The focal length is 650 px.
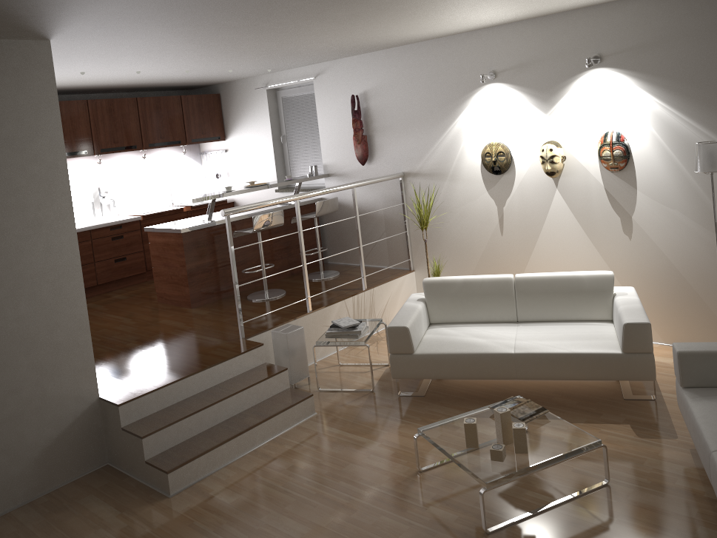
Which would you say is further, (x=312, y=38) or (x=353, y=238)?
(x=353, y=238)

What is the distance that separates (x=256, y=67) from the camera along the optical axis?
6.90 m

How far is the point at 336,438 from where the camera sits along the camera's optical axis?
4533 mm

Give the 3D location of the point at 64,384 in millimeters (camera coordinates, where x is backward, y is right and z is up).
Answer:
(-4286, -1867, -720)

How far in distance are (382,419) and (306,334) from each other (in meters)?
1.38

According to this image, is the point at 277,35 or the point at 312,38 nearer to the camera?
the point at 277,35

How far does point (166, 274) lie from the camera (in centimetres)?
662

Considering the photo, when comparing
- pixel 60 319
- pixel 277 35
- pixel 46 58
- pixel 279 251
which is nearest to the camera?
pixel 46 58

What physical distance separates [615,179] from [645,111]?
0.61m

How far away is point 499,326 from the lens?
5.08 metres

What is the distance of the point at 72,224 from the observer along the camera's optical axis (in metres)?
4.20

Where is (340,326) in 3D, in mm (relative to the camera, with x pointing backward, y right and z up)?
(-5233, -140, -443)

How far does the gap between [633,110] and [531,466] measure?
10.0ft

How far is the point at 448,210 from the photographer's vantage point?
21.3 ft

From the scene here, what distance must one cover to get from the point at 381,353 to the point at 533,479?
7.67ft

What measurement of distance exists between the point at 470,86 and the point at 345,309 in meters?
2.42

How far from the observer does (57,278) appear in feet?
13.7

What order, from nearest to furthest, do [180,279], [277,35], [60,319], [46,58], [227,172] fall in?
1. [46,58]
2. [60,319]
3. [277,35]
4. [180,279]
5. [227,172]

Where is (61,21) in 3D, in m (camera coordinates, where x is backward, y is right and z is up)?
(-3.42, -1.65, 1.36)

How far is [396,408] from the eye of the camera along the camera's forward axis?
15.9ft

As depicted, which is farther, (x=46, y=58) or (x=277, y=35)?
(x=277, y=35)

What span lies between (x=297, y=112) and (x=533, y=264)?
138 inches

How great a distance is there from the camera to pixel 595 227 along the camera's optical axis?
5540mm
